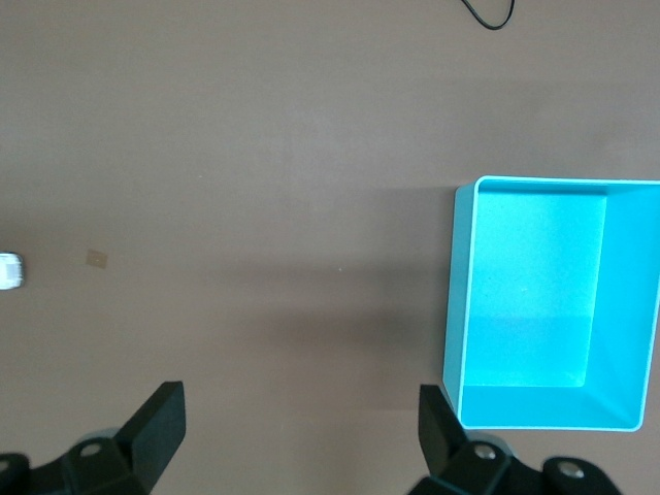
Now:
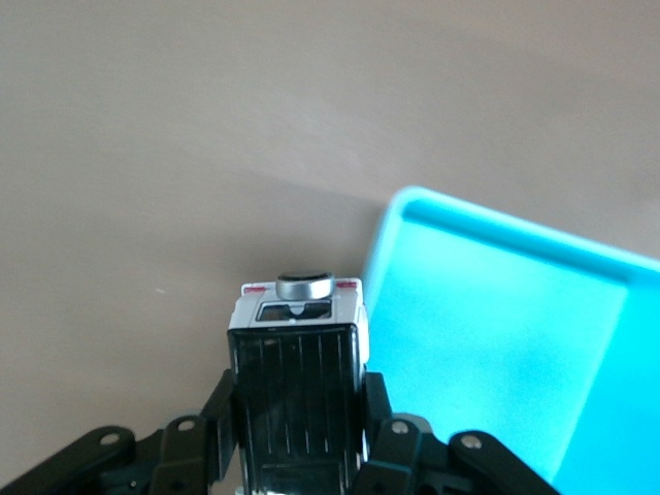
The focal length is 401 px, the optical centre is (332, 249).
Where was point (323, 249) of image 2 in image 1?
[426, 221]
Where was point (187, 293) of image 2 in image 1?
[356, 267]
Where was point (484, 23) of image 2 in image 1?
[484, 71]
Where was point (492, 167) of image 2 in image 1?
[509, 149]
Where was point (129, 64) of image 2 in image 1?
[295, 149]
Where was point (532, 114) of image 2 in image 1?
[525, 114]
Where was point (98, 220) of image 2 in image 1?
[297, 239]
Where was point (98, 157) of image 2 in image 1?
[290, 204]
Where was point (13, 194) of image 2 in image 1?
[248, 237]
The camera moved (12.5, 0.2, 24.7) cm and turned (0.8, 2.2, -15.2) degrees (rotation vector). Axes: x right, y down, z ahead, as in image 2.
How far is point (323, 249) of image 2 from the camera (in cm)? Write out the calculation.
Match in image 1: (426, 221)
Lens distortion: small
Without the rotation = (426, 221) rotated by (-0.8, -2.2, 15.2) degrees = (413, 250)
Disparity in x = 413 - 323 = 90 px
Pixels from centre = 413 - 332 = 81 px
Depth = (focal length × move right - pixels from centre × move ahead) / disparity = (401 × 12.5 - 81 × 24.7) / 90 = (5012.5 - 2000.7) / 90 = 3011.8 / 90 = 33.5 cm
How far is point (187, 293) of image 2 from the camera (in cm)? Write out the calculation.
Match in image 1: (356, 267)
Lens distortion: small
Without the rotation = (356, 267) rotated by (-0.8, -2.2, 15.2) degrees = (334, 276)
Disparity in x = 334 - 187 = 147 px
Pixels from centre = 334 - 332 = 2 px
Depth = (focal length × move right - pixels from centre × move ahead) / disparity = (401 × 12.5 - 2 × 24.7) / 147 = (5012.5 - 49.4) / 147 = 4963.1 / 147 = 33.8 cm
